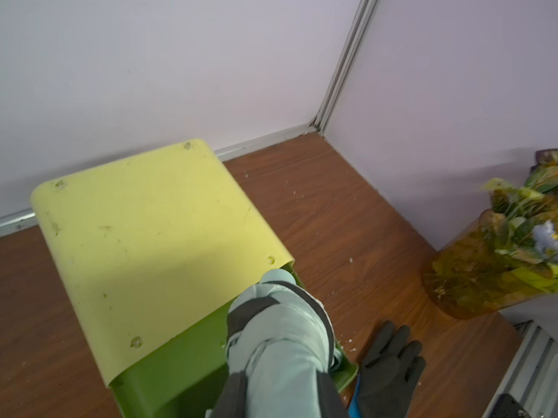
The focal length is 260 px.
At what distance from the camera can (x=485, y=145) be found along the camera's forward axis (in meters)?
0.559

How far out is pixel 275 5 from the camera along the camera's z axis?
0.509 metres

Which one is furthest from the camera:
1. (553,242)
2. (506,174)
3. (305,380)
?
(506,174)

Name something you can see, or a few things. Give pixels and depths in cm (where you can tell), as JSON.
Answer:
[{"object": "drawer", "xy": [172, 385]}, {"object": "held umbrella", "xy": [280, 341], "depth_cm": 7.9}]

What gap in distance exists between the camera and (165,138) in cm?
55.3

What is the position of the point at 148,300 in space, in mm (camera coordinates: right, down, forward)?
(-113, 74, 213)

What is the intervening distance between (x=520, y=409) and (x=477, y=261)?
25.6 centimetres

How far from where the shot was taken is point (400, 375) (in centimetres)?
43.0

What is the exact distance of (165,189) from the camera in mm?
277

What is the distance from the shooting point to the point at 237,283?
0.796 feet

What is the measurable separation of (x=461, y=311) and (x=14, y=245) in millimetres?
850

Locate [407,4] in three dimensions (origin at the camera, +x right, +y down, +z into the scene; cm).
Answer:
(26.7, -39.7, 59.1)

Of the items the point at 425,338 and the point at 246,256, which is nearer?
the point at 246,256

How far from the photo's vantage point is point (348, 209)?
67.0 cm

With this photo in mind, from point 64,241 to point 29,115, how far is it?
28.0 cm

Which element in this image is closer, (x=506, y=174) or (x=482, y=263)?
(x=482, y=263)

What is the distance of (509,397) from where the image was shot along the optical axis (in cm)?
46.6

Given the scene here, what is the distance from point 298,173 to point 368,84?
0.906 ft
